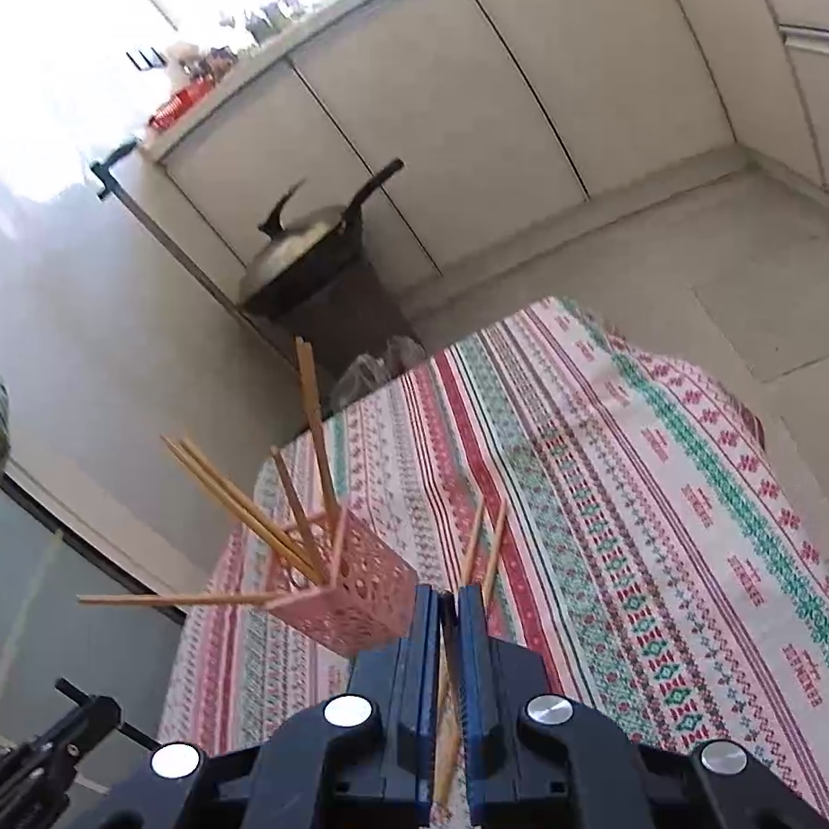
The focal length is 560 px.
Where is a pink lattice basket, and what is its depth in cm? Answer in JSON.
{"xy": [360, 609], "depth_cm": 36.8}
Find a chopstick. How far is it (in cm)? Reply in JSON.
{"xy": [315, 430], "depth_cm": 35.8}
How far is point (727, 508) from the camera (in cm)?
33.6
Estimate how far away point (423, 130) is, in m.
1.039
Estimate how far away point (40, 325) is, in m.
0.666
